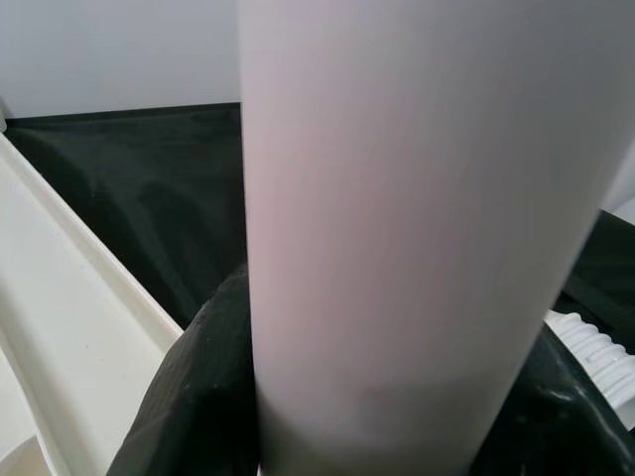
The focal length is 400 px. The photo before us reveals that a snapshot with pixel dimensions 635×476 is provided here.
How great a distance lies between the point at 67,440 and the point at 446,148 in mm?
176

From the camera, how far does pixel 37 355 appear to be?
0.18 metres

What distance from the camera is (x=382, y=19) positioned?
0.04 metres

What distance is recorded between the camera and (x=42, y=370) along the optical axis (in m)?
0.17

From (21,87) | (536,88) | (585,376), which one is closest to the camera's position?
(536,88)

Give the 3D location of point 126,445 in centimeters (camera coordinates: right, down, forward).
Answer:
(-2.5, 2.8, 5.3)

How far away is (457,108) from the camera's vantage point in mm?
42

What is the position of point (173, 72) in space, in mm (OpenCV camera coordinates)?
(-168, -190, 469)

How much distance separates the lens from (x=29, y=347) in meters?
0.18

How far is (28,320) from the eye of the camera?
0.622ft

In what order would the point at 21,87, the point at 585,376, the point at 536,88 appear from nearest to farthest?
the point at 536,88, the point at 585,376, the point at 21,87

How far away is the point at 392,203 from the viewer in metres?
0.05

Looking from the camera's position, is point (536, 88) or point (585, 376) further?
point (585, 376)

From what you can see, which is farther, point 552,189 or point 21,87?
point 21,87

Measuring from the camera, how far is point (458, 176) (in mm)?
45

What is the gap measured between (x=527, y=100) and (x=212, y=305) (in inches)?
2.08

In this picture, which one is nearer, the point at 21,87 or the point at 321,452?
the point at 321,452

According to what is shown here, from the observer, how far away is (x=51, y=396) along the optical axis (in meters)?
0.17

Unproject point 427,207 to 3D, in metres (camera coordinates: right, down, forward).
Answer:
(0.013, -0.003, 0.047)

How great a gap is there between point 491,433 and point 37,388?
181 mm

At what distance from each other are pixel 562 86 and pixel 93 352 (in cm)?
20.5

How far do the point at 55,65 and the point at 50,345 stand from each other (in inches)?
14.39
